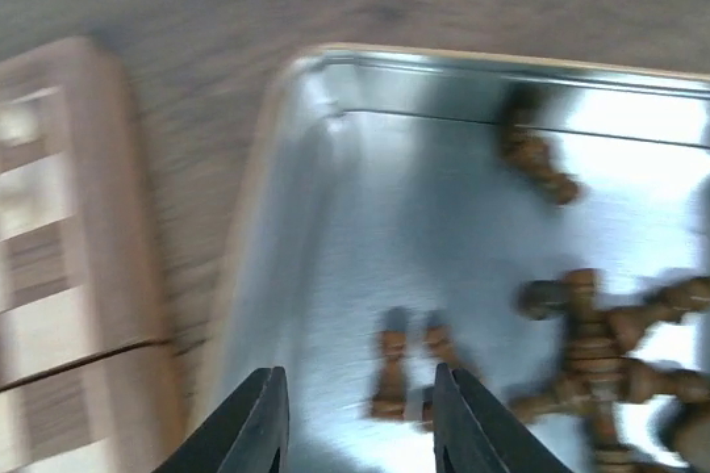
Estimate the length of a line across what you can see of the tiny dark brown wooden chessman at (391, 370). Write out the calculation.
True size: about 3.0 cm
Endpoints: (386, 418), (396, 331)
Size in pixels = sqrt((396 - 386)^2 + (418 - 331)^2) = 88 px
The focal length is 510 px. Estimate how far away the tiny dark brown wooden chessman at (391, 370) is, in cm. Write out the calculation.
Depth = focal length * true size / size in pixels = 510 * 3.0 / 88 = 17.4 cm
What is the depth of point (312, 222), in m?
0.216
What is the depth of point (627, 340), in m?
0.174
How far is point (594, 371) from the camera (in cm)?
17.2
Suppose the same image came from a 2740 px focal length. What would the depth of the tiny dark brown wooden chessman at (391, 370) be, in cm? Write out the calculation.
Depth = focal length * true size / size in pixels = 2740 * 3.0 / 88 = 93.4 cm
